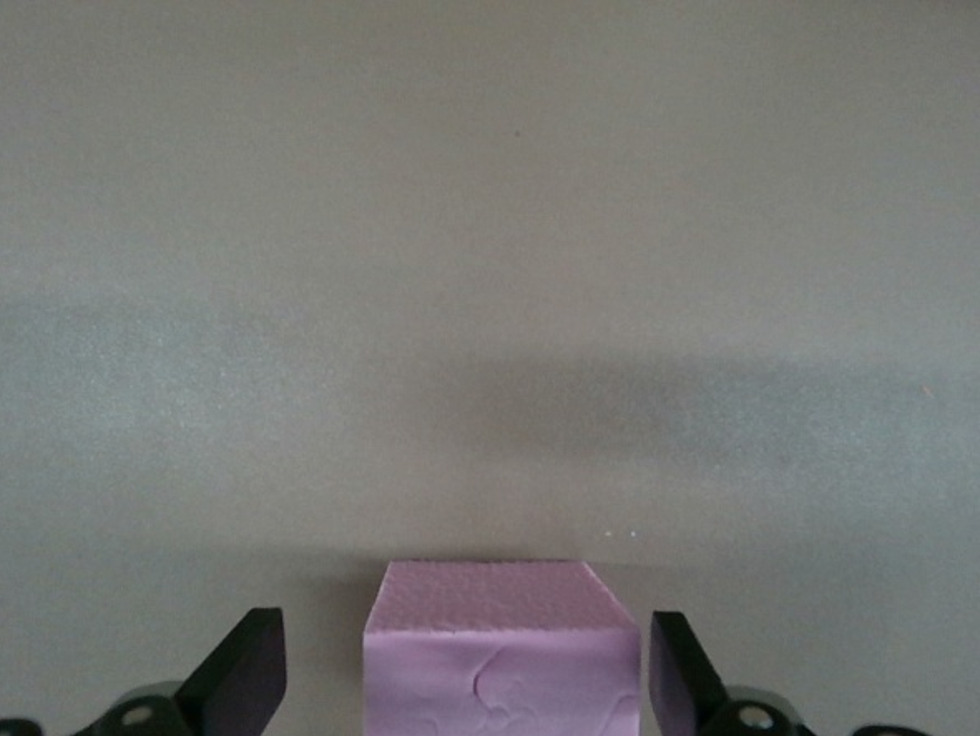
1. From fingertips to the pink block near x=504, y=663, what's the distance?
0.028 metres.
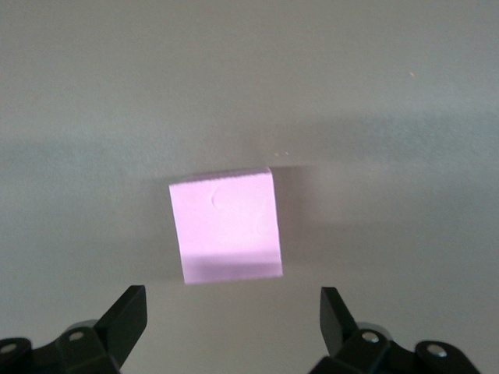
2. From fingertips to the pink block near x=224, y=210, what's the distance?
0.052 metres.
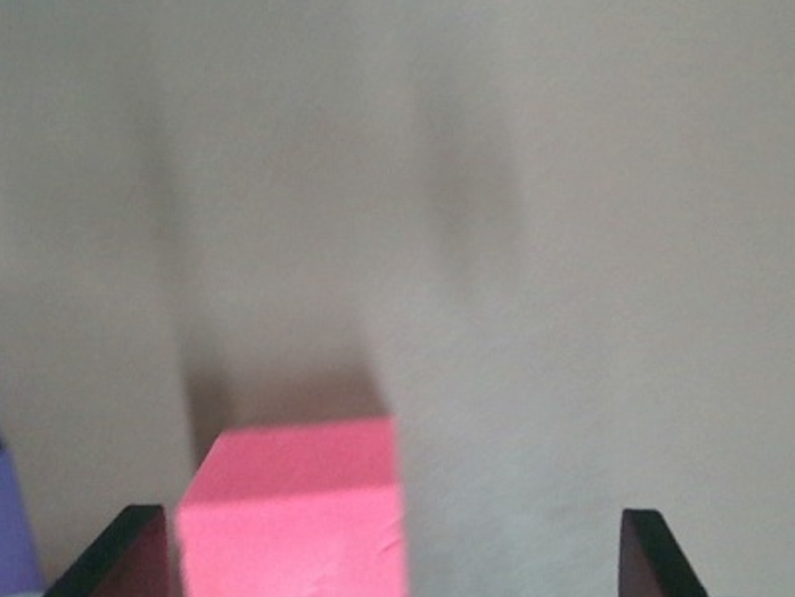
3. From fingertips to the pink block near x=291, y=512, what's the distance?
0.039 metres.
